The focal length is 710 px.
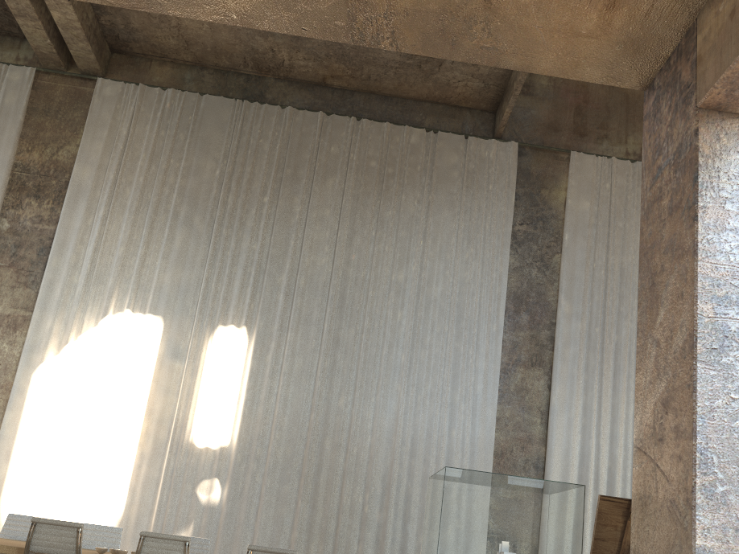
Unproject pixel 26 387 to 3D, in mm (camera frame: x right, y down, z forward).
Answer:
(-5416, 1754, 11102)

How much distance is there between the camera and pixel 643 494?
3284 millimetres

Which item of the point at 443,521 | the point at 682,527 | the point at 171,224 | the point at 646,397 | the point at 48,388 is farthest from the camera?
the point at 443,521

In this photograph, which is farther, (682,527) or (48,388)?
(48,388)

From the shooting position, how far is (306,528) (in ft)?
34.8

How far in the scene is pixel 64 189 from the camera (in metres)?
12.6

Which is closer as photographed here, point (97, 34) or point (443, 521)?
point (97, 34)

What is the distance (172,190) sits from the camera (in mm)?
12572

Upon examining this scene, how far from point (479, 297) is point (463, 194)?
1.92 metres

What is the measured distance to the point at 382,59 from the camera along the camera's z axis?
1287 cm

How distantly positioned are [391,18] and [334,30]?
1.14 feet

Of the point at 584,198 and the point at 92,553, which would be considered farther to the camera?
the point at 584,198

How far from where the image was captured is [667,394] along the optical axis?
324 cm

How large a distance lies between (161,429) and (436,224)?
580 centimetres

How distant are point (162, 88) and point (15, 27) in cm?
280

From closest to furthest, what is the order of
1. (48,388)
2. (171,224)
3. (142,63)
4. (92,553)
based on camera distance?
(92,553) < (48,388) < (171,224) < (142,63)

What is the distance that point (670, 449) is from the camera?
311 centimetres

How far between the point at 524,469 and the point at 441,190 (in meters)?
5.10

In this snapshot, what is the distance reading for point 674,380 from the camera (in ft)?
10.5

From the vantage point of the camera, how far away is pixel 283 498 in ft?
35.1

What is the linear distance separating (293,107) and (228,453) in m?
6.38

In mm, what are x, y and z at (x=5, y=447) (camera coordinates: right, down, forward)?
(-5632, 2628, 10737)

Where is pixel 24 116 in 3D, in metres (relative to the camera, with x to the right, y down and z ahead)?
(-6.04, -2.78, 12.92)
